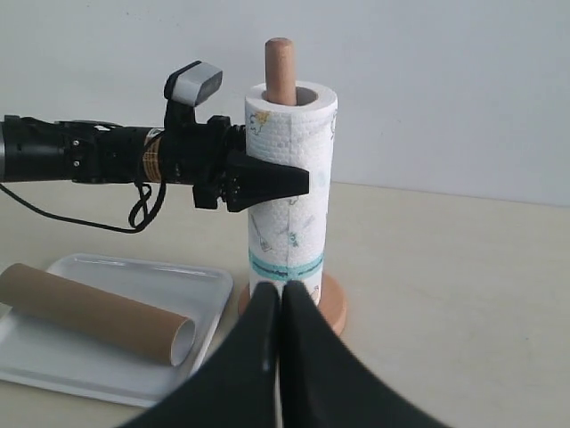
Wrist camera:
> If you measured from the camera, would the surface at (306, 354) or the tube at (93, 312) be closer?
The surface at (306, 354).
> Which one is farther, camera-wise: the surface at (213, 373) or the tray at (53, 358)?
The tray at (53, 358).
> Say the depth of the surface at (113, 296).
19.8 inches.
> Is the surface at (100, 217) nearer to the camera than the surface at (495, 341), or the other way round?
The surface at (495, 341).
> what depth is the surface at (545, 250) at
23.8 inches.
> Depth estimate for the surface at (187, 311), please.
21.2 inches.
